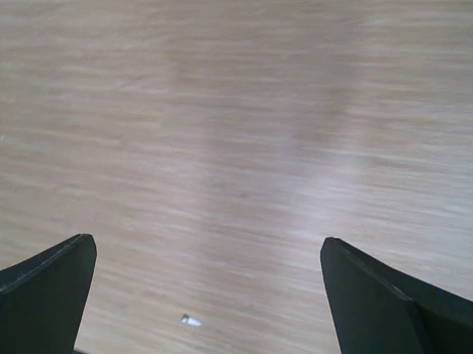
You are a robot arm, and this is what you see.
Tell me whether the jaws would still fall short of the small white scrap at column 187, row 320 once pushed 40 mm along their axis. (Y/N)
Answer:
Y.
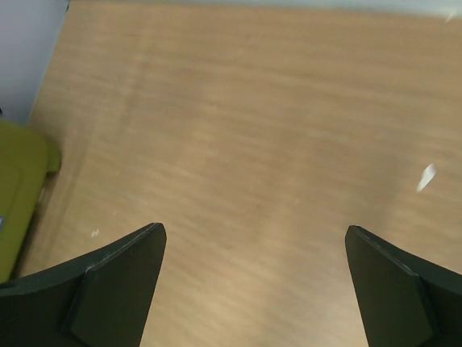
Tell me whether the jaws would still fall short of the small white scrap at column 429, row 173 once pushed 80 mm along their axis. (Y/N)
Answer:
Y.
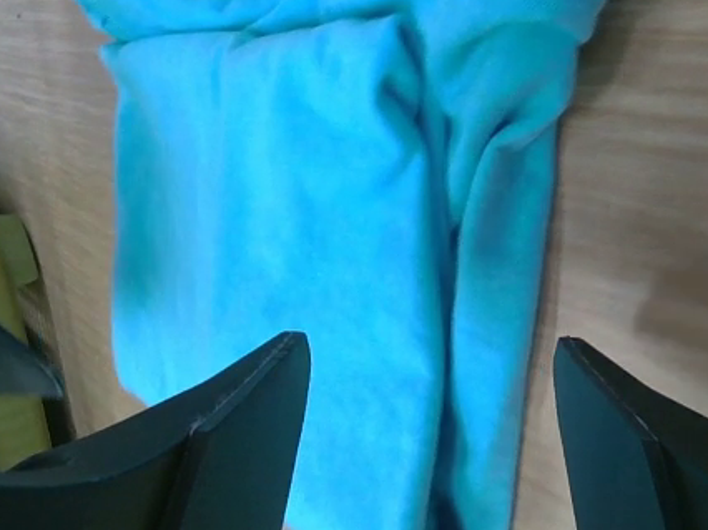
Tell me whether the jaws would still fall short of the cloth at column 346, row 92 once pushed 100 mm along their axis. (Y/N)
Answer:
N.
